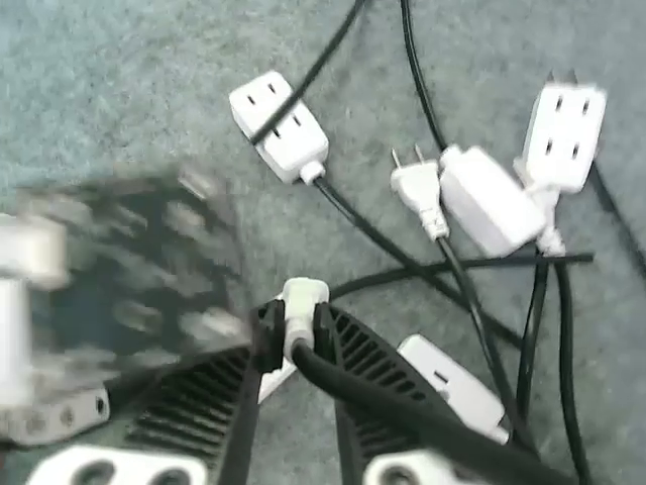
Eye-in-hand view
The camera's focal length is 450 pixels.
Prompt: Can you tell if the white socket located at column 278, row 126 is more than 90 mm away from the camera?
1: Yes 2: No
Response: 1: Yes

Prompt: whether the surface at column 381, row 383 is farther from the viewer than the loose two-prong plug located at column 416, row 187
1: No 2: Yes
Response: 1: No

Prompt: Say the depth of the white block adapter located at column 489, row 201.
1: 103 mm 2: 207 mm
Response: 2: 207 mm

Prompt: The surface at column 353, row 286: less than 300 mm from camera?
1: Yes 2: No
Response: 1: Yes

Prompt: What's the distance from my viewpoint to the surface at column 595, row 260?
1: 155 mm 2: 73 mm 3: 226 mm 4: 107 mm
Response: 3: 226 mm

